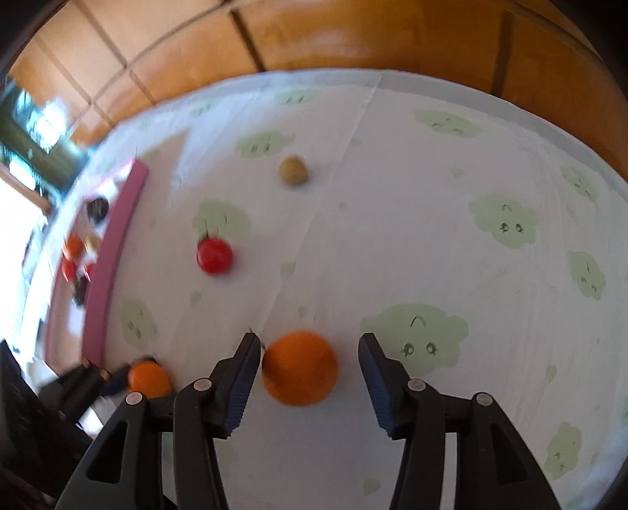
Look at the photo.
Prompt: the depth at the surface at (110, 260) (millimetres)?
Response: approximately 205 millimetres

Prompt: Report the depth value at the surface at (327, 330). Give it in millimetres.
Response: approximately 146 millimetres

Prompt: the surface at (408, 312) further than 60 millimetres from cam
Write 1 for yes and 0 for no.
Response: 1

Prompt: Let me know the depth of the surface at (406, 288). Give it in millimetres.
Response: approximately 144 millimetres

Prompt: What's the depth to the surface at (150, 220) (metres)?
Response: approximately 0.227 metres

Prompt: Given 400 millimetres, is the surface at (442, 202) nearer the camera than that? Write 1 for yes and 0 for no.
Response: 1

